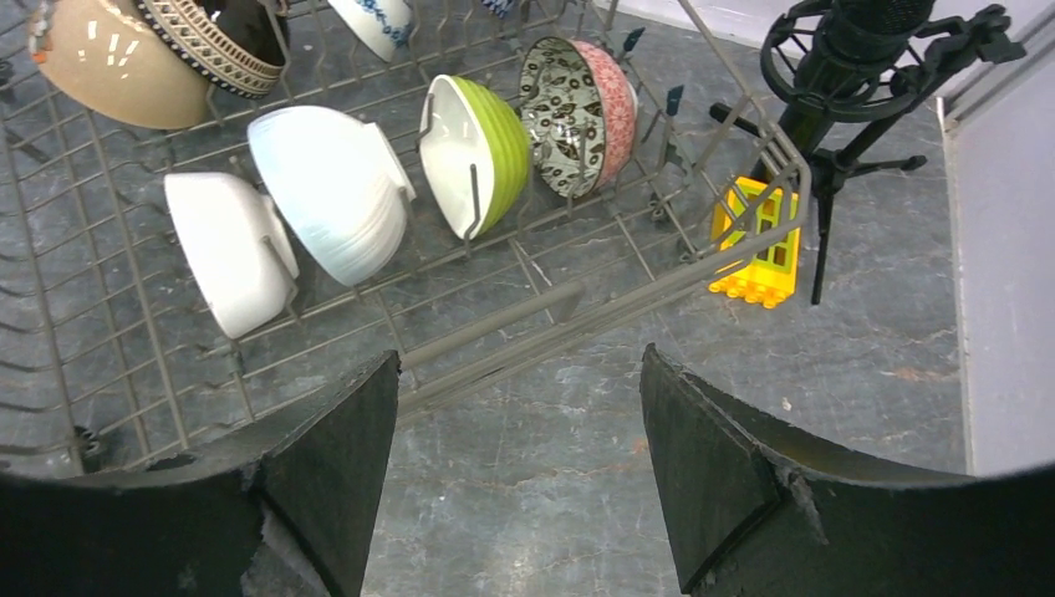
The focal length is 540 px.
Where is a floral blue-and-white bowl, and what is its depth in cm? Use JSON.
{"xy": [393, 27], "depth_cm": 41.8}
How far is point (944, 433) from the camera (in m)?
0.43
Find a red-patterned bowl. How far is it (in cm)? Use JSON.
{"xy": [580, 108], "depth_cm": 38.9}
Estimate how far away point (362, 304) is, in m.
0.42
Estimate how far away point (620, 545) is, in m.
0.38
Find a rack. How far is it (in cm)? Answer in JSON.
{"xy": [130, 384], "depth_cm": 38.6}
